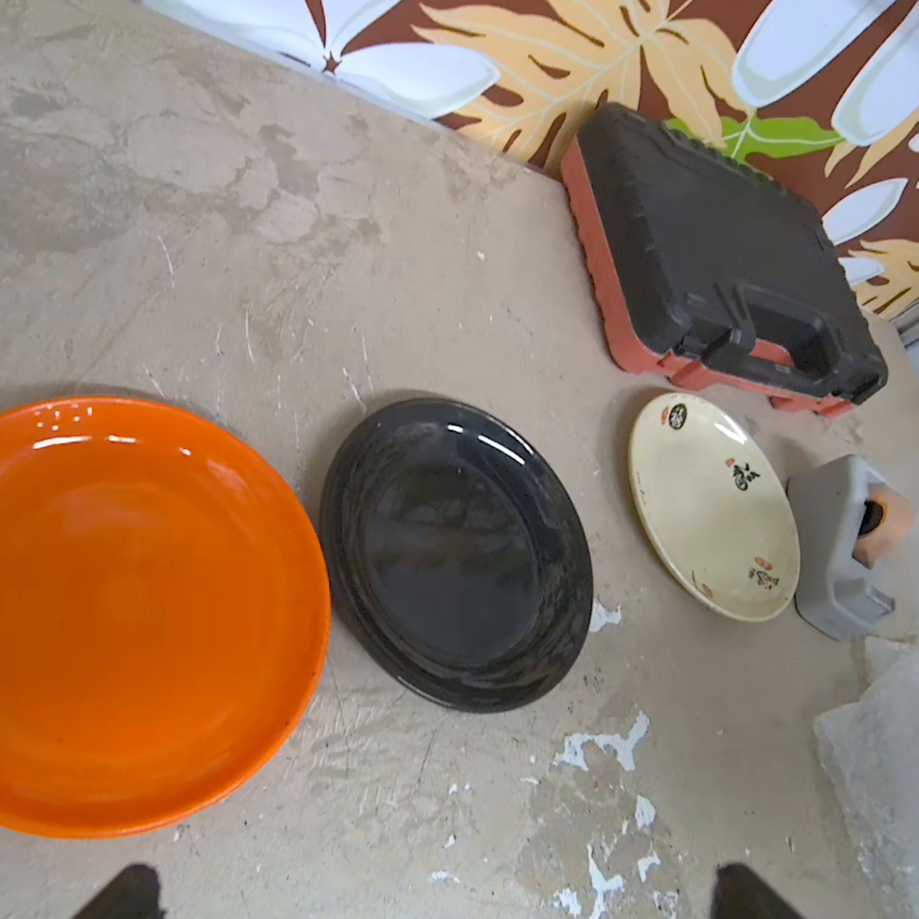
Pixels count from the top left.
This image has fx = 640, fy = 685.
Does the right side of the frame lie nearer to the cream plate located at (712, 505) than the left side does? Return JSON. -> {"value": "yes"}
Which side of the cream plate located at (712, 505) do I nudge, right or left, so it ends up closer to the middle of the image? Return JSON. -> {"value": "right"}
